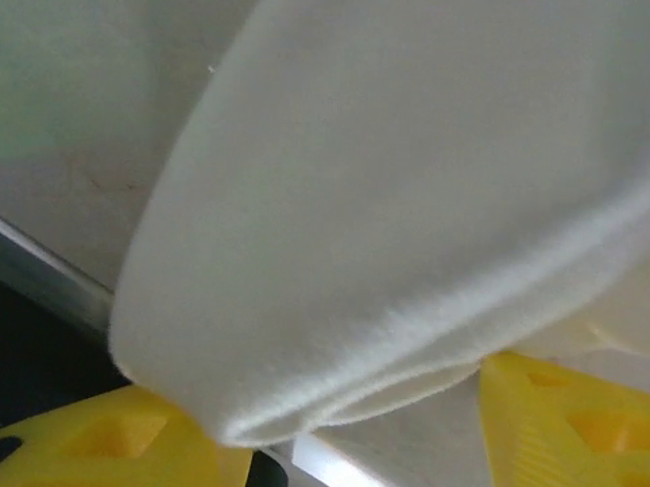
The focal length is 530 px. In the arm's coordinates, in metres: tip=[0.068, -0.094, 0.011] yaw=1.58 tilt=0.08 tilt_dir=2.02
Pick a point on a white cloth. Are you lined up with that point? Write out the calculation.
White cloth: at (509, 64)
Going straight down, the gripper lands at: (363, 380)
Gap right in the image ≈ 0.019 m
Gap up in the image ≈ 0.056 m
Image right, in the arm's axes = (cos(yaw), sin(yaw)) = (cos(1.58), sin(1.58)) = (-0.009, 1.000)
Image up, in the arm's axes = (-sin(yaw), cos(yaw)) = (-1.000, -0.009)
Move = gap right × image right + gap up × image up = 0.019 × (-0.009, 1.000) + 0.056 × (-1.000, -0.009) = (-0.056, 0.018) m
Target = tip + move = (0.068, -0.094) + (-0.056, 0.018) = (0.012, -0.076) m
Length of the move = √((-0.056)² + 0.018²) = 0.059 m
Lined up (within 0.02 m)? 0.059 ≥ 0.02, so no
